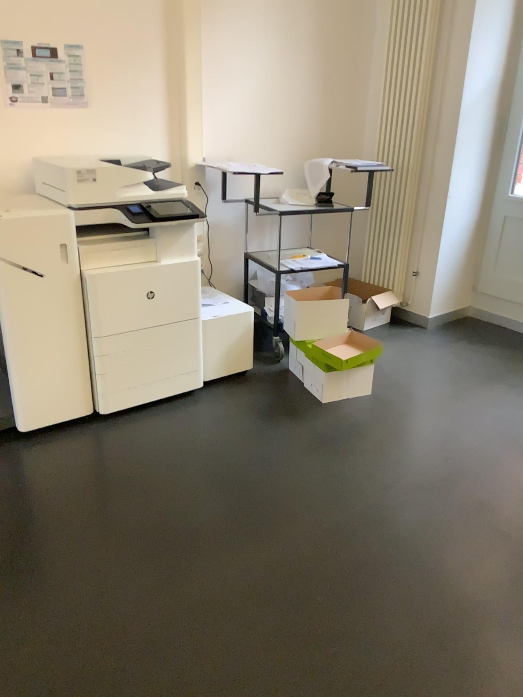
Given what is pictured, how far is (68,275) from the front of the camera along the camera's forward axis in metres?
2.52

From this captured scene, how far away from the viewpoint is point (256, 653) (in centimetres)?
165

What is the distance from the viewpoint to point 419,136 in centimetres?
380

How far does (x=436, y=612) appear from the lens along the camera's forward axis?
5.91 ft

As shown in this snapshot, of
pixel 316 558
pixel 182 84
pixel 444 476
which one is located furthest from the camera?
pixel 182 84

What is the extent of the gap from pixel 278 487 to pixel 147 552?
2.02 ft

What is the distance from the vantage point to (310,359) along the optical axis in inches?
122

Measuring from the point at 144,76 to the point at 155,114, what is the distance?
20 centimetres

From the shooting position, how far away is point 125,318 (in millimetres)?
2715

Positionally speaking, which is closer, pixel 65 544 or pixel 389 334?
pixel 65 544

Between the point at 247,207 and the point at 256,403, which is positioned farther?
the point at 247,207

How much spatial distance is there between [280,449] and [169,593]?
95 centimetres

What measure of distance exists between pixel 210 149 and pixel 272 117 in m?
0.51

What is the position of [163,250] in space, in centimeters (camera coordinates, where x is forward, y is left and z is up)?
(280, 47, 44)

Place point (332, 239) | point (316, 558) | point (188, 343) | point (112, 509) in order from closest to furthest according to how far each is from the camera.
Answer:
point (316, 558), point (112, 509), point (188, 343), point (332, 239)

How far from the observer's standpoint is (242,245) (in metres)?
3.88

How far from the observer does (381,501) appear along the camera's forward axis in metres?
2.31

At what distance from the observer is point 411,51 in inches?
144

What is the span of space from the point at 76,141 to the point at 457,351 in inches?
104

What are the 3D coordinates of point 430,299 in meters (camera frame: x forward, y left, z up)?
(4.07, -1.20, 0.29)

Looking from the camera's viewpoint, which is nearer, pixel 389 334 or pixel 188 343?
pixel 188 343

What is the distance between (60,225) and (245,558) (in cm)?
154

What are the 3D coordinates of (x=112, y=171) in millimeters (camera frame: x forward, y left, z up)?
(2754, 710, 809)
